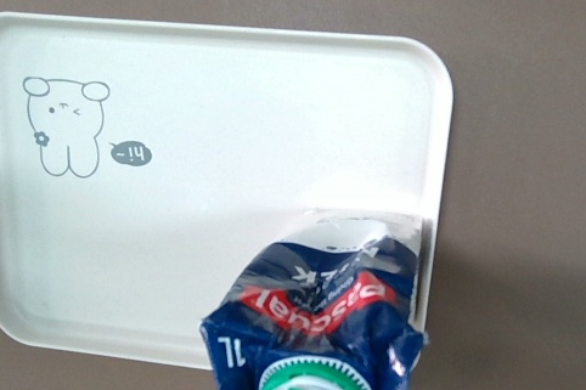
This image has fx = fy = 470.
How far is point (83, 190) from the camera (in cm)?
32.5
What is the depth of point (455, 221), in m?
0.30
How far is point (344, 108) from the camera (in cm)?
29.3
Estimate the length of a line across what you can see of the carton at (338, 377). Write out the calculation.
Real size: about 4.8 cm
Endpoints: (215, 377), (410, 377)
Apparent size = 410 - 215 = 195 px
